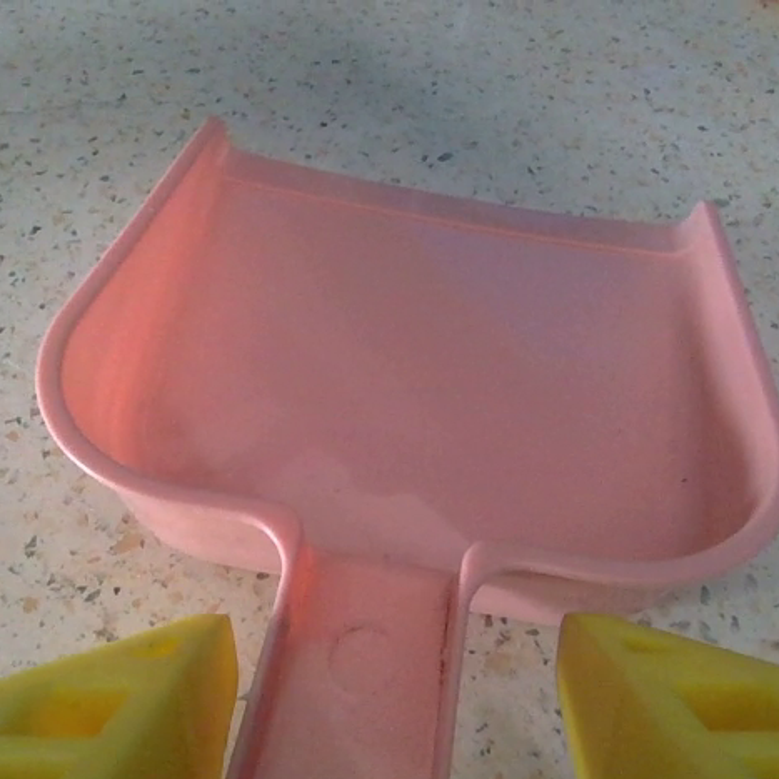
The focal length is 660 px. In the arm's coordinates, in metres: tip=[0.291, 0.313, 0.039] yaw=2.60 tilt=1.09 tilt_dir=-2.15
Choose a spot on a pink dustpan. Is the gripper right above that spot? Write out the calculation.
Pink dustpan: at (414, 401)
Going straight down, the gripper lands at: (395, 649)
Gap right in the image: about 0.006 m
Gap up in the image: about 0.060 m
Image right, in the arm's axes = (cos(yaw), sin(yaw)) = (cos(2.60), sin(2.60)) = (-0.857, 0.516)
Image up, in the arm's axes = (-sin(yaw), cos(yaw)) = (-0.516, -0.857)
Move = gap right * image right + gap up * image up = 0.006 * (-0.857, 0.516) + 0.060 * (-0.516, -0.857) = (-0.036, -0.048) m
Goal = tip + move = (0.291, 0.313) + (-0.036, -0.048) = (0.255, 0.265) m
Length of the move = sqrt((-0.036)^2 + (-0.048)^2) = 0.060 m
Lined up (within 0.02 m)? 0.060 >= 0.02, so no
